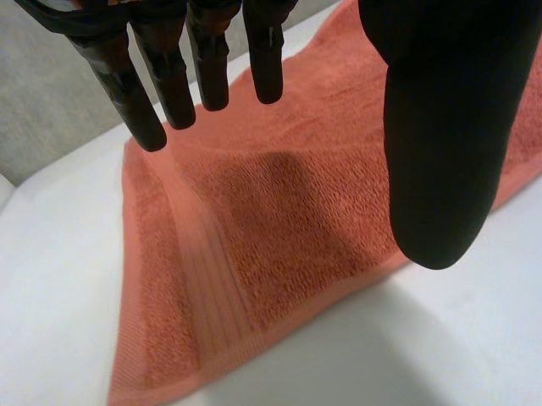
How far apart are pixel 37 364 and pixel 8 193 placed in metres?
0.470

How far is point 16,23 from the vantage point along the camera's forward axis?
1.687 feet

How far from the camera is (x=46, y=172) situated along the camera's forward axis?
57.2 centimetres

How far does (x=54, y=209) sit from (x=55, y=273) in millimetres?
159

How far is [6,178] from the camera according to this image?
59.3 cm

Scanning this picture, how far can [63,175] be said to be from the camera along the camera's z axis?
51.5 centimetres

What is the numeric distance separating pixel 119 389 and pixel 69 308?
10.0 centimetres

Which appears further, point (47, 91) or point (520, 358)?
point (47, 91)

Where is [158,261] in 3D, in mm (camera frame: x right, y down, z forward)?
(-81, 40, 237)

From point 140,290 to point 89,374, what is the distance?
0.054 m

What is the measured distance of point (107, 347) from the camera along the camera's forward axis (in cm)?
19.7

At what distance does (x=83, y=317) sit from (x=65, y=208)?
22.2cm

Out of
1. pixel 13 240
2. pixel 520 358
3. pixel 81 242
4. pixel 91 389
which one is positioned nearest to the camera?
pixel 520 358

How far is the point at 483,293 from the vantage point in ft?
0.456

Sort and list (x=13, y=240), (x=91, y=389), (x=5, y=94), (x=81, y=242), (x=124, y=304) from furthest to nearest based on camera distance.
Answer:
(x=5, y=94)
(x=13, y=240)
(x=81, y=242)
(x=124, y=304)
(x=91, y=389)

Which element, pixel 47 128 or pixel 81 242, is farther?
pixel 47 128

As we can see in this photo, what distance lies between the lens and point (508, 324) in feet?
0.418

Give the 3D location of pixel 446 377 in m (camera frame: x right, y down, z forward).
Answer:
(0.064, 0.063, 0.121)

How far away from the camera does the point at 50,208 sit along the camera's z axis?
422 millimetres

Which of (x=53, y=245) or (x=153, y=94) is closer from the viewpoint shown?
(x=53, y=245)

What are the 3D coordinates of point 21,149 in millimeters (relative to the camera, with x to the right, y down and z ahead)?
(-446, -101, 587)

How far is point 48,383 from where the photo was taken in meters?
0.196

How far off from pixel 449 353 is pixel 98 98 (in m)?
0.661
